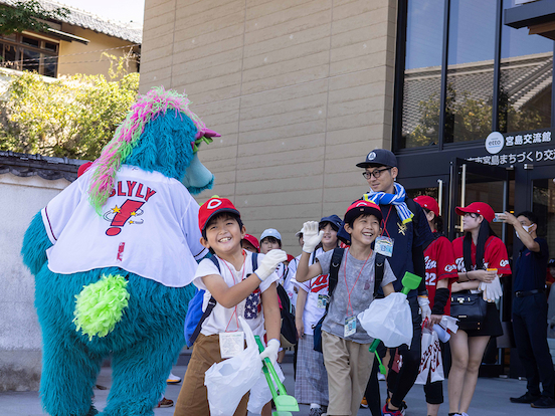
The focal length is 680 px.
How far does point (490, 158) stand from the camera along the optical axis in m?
9.11

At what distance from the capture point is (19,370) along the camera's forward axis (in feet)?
20.3

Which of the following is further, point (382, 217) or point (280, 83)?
point (280, 83)

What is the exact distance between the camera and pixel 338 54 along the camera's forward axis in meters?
10.6

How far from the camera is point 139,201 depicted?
13.5 feet

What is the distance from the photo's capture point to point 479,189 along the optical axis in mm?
8876

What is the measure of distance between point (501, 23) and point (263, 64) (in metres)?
4.09

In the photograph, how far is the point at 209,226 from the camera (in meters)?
3.60

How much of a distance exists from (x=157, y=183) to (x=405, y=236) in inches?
70.6

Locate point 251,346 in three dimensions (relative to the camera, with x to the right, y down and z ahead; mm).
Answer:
(-116, 625, 3053)

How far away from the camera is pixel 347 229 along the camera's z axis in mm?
4480

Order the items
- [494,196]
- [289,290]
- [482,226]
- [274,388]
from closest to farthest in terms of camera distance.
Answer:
[274,388] < [482,226] < [289,290] < [494,196]

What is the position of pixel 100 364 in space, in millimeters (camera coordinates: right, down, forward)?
(-1083, 954, 4105)

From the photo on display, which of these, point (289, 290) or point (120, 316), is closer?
point (120, 316)

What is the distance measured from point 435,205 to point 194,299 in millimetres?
3198

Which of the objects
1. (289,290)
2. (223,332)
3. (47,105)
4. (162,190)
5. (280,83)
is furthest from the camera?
(47,105)

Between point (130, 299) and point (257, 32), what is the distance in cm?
882

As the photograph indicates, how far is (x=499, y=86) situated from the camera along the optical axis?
929 cm

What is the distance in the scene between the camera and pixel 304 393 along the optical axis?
5977mm

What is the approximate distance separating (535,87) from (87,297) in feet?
23.5

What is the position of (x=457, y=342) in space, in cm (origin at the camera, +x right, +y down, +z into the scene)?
(149, 111, 559)

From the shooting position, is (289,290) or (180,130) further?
(289,290)

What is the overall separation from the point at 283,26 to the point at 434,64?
283 centimetres
